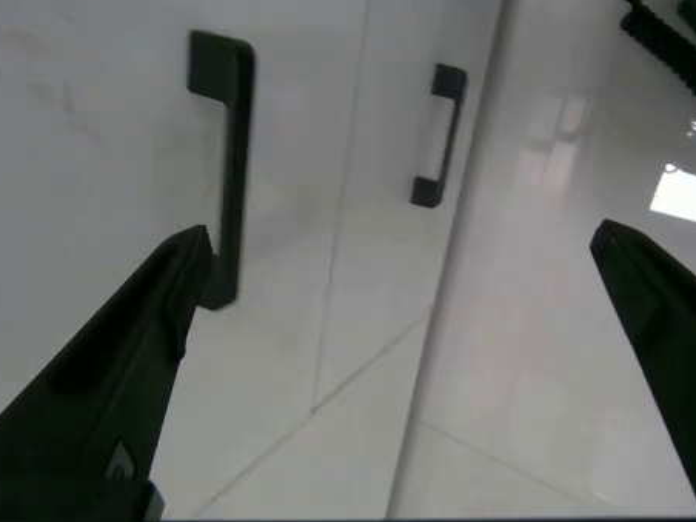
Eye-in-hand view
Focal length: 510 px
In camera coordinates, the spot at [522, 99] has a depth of 18.5 in.
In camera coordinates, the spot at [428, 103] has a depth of 13.2 in.
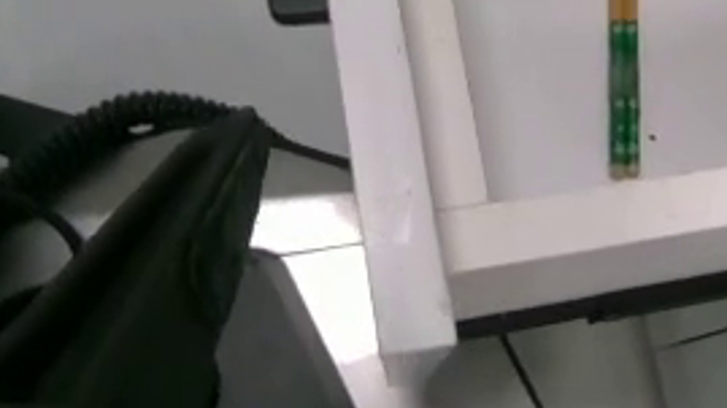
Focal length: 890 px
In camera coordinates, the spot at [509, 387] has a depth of 18.8 in.
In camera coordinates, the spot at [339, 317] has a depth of 19.8 in.
